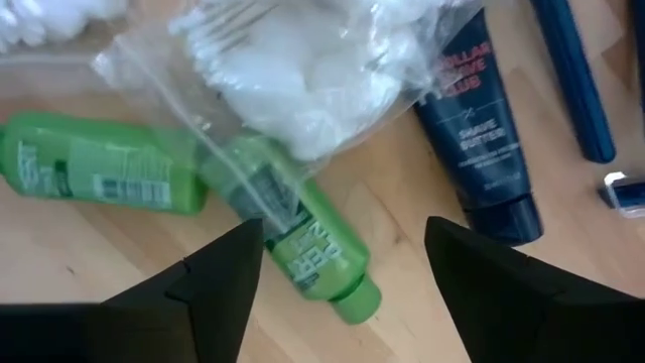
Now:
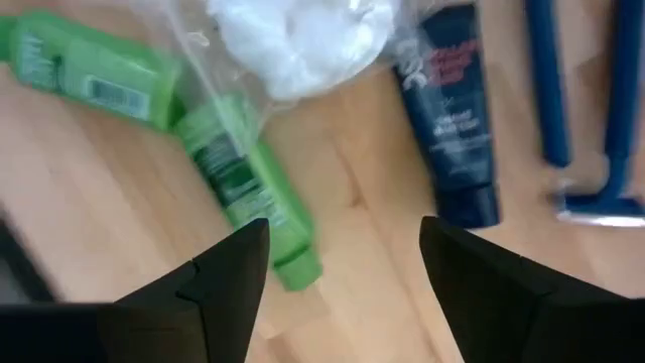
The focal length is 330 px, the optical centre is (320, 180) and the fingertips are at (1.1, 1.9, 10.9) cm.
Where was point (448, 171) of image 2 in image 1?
[482, 187]
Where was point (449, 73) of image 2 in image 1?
[465, 82]
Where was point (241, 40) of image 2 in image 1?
[254, 108]
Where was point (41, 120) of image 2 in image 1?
[49, 225]
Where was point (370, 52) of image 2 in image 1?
[393, 94]
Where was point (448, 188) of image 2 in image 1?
[486, 204]
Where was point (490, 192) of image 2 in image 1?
[529, 202]
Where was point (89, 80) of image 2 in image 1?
[98, 179]
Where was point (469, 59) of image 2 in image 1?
[483, 65]
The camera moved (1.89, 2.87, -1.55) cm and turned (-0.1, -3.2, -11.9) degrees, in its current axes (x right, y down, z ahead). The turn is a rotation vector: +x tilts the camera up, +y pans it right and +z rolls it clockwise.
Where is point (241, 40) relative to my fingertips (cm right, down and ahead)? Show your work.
Same point in image 1: (254, 108)
Lens distortion: small
With the camera's turn undone = (254, 108) rotated by (0.1, 3.2, 11.9) degrees = (289, 98)
Disparity in y = 98 − 40 = 58 px
Pixels from centre = 98 − 180 = -82 px
Depth = (focal length × move down − pixels from centre × move ahead) / disparity = (330 × 2.87 − (-82) × (-1.55)) / 58 = (947.1 − 127.1) / 58 = 820 / 58 = 14.1 cm
Right of the camera = (x − centre x) × depth / focal length = (241 − 320) × 14.1 / 330 = -3.4 cm
Down from the camera = (y − centre y) × depth / focal length = (40 − 180) × 14.1 / 330 = -6.0 cm
From the fingertips = (right, down, depth) − fingertips = (-3.4, -6.0, 14.1) − (1.1, 1.9, 10.9) = (-4.5, -7.9, 3.2) cm
If I closed now, would that point be between the fingertips? no
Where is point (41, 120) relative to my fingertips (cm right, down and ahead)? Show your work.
Same point in image 1: (49, 225)
Lens distortion: small
With the camera's turn undone = (49, 225) rotated by (0.1, 3.2, 11.9) degrees = (75, 170)
Disparity in y = 170 − 120 = 50 px
Pixels from centre = 170 − 180 = -10 px
Depth = (focal length × move down − pixels from centre × move ahead) / disparity = (330 × 2.87 − (-10) × (-1.55)) / 50 = (947.1 − 15.5) / 50 = 931.6 / 50 = 18.6 cm
Right of the camera ≈ -15.9 cm
Down from the camera ≈ -3.4 cm
From the fingertips = (right, down, depth) − fingertips = (-15.9, -3.4, 18.6) − (1.1, 1.9, 10.9) = (-17.0, -5.3, 7.7) cm
If I closed now, would that point be between the fingertips? no
